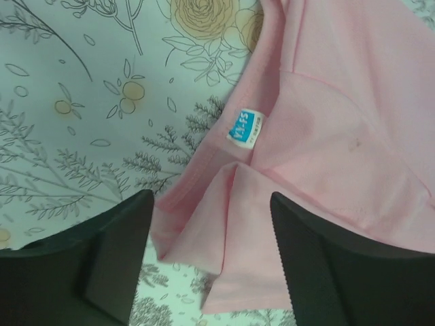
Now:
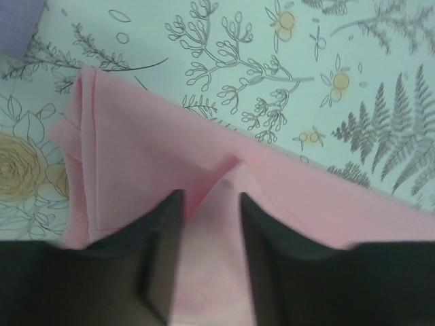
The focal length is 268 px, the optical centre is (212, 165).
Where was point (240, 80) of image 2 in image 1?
out of view
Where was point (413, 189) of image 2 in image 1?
out of view
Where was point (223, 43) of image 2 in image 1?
out of view
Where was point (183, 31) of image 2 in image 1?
out of view
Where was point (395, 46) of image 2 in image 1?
out of view
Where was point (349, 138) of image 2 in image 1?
out of view
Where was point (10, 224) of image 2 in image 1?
[194, 63]
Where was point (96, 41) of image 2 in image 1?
out of view
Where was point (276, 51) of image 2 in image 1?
out of view
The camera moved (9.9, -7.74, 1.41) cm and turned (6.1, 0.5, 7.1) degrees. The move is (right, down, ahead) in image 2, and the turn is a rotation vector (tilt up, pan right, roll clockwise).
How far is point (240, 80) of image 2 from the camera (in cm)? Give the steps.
In image 1: out of view, so can't triangulate
Estimated depth ≈ 16.9 cm
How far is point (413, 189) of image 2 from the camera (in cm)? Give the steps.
In image 1: out of view, so can't triangulate
Estimated depth ≈ 22.5 cm
